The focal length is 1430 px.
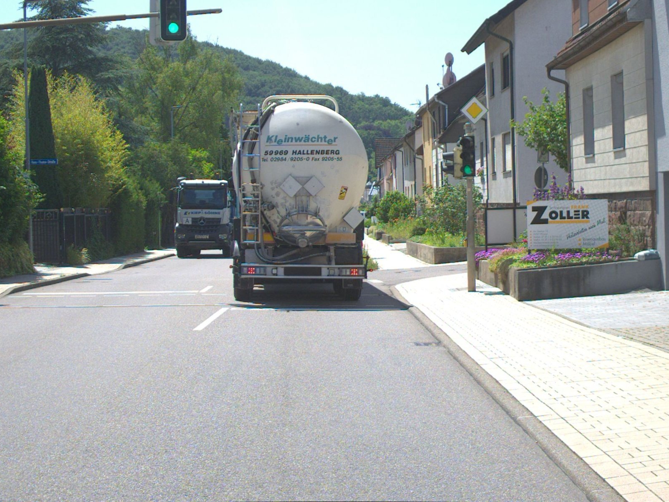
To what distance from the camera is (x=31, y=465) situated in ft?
29.1

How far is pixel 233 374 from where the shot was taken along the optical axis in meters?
14.3

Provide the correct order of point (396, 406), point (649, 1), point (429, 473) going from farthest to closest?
1. point (649, 1)
2. point (396, 406)
3. point (429, 473)

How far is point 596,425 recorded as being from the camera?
10.3m

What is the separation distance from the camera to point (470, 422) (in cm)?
1097

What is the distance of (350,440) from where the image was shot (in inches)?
400

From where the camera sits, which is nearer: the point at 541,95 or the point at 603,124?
the point at 603,124

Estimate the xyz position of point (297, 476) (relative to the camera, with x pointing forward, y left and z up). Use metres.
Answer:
(8.74, 0.23, -1.36)

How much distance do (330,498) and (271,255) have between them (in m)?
18.1

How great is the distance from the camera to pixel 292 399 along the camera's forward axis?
12318 millimetres

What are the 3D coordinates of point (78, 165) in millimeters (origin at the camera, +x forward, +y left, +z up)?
(52383, 9363, 3089)

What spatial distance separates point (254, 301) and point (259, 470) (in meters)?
19.2

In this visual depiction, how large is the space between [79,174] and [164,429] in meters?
43.0

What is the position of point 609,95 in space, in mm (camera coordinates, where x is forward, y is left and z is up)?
(31081, -5977, 3351)

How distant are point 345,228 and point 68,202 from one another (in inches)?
1033

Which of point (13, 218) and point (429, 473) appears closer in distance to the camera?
point (429, 473)

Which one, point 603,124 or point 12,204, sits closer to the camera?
point 603,124

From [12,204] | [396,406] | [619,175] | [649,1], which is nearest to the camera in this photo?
[396,406]

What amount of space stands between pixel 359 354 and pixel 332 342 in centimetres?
172

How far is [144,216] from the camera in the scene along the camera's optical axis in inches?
2498

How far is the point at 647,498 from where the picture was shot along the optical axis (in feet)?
25.0

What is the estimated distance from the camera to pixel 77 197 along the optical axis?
5131 cm

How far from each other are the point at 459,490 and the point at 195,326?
13.0 m
